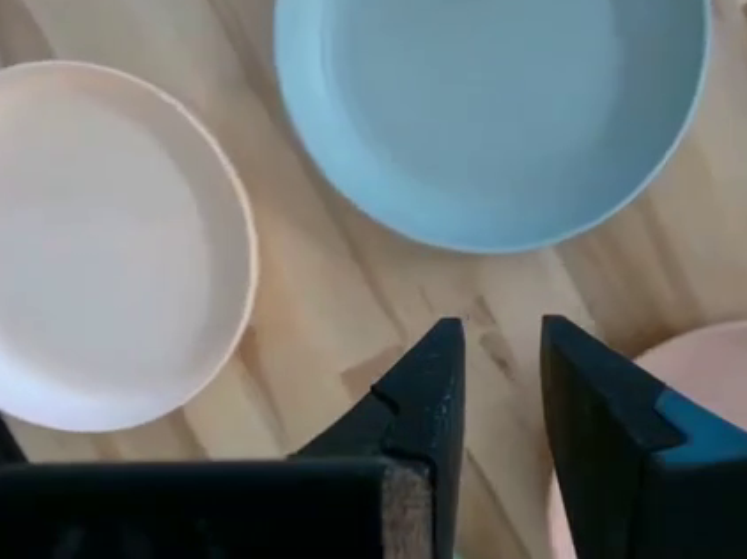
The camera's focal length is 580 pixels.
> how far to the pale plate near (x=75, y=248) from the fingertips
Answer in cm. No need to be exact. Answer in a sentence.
Measured at the fingertips, my distance to the pale plate near (x=75, y=248) is 29 cm.
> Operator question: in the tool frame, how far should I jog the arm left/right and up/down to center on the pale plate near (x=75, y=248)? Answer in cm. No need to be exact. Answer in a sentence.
To line the gripper up with the pale plate near (x=75, y=248) in its own frame, it should move 21 cm to the left and 5 cm down.
